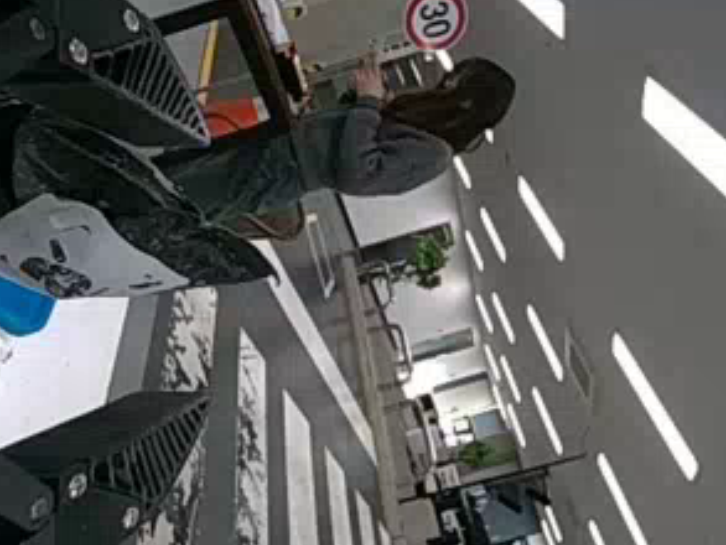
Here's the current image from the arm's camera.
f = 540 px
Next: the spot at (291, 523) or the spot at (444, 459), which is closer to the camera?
the spot at (291, 523)
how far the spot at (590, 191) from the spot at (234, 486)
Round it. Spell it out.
three hundred fifty-five centimetres
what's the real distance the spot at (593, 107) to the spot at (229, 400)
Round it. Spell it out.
three hundred twenty-seven centimetres
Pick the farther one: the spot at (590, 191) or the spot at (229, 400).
the spot at (590, 191)
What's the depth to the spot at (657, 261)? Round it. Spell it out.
three hundred fifty-two centimetres
